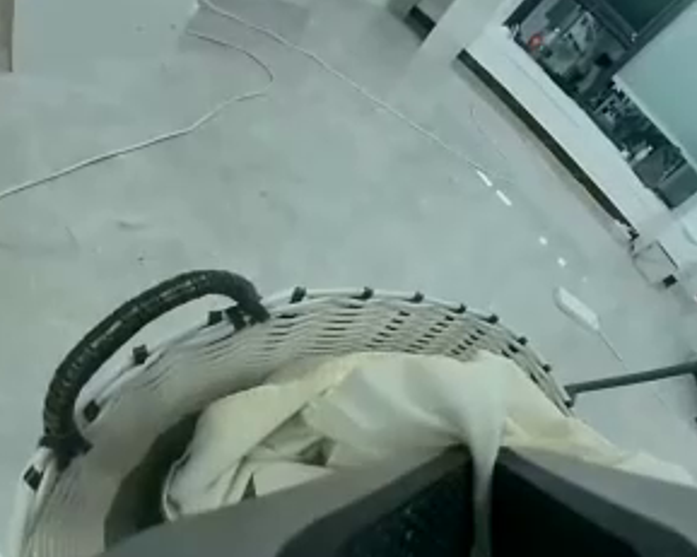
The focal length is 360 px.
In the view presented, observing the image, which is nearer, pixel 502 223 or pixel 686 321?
pixel 502 223

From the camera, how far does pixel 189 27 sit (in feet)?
3.495

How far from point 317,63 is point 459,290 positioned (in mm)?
1026

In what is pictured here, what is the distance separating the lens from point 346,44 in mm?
1567

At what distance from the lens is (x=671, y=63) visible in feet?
5.839

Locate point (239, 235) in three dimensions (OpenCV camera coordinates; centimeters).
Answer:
(-21.6, -8.4, 74.7)

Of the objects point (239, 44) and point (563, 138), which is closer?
point (239, 44)

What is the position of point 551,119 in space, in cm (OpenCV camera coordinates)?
(146.8, -124.1, 232.1)

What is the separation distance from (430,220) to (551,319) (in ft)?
1.723

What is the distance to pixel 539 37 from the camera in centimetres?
236.2

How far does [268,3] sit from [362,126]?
0.852 meters

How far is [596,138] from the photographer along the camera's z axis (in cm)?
220.2

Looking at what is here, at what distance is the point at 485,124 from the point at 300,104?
1.304 m

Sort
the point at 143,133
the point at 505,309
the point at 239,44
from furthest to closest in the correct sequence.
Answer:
the point at 239,44
the point at 505,309
the point at 143,133

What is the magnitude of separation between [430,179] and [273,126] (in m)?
0.540

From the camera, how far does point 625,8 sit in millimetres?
1840

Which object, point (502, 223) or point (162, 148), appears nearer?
point (162, 148)

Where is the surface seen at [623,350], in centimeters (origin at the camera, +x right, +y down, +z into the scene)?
(109.9, 31.6, 119.1)

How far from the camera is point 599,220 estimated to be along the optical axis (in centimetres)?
210.2

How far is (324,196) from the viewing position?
3.014 feet

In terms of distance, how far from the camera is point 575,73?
2317 millimetres

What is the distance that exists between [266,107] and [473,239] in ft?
2.446

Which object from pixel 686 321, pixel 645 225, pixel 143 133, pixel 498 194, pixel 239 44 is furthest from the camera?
pixel 645 225
